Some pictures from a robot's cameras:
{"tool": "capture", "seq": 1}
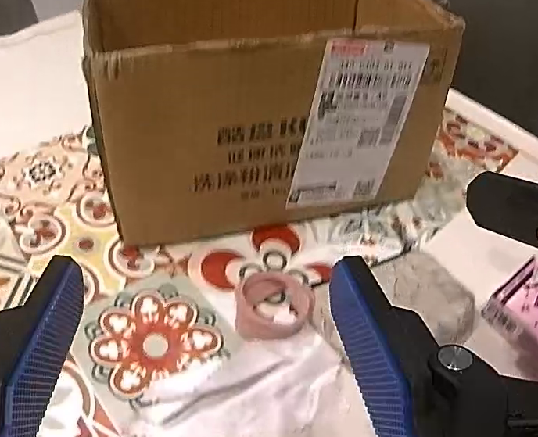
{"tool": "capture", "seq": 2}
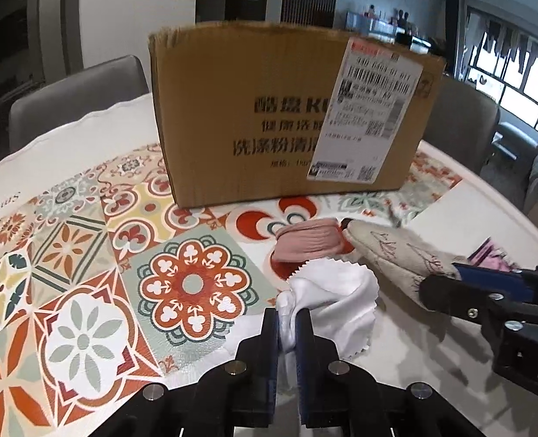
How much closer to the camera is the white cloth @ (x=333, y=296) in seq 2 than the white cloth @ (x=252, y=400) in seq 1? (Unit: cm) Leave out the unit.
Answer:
13.1
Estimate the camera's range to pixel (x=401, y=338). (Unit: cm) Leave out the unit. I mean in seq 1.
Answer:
9.0
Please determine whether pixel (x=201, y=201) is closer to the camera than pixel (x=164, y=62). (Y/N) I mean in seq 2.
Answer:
N
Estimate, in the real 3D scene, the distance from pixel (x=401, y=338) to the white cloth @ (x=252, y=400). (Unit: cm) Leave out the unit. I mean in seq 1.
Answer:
18.4
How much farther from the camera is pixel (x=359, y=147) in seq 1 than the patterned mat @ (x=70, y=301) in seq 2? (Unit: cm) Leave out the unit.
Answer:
16.0
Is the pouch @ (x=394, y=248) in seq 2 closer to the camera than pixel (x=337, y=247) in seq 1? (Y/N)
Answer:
Y
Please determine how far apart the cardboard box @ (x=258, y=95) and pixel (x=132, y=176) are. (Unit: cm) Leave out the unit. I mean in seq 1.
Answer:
8.7
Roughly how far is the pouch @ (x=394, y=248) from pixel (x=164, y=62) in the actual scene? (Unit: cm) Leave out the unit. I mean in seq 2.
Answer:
17.6
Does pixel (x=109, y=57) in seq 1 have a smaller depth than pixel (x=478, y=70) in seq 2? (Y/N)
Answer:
Y
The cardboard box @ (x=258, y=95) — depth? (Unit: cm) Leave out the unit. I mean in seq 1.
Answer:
25.9
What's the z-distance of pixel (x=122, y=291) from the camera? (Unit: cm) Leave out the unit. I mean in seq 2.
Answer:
16.3
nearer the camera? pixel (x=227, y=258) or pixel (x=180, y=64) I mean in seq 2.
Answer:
pixel (x=180, y=64)
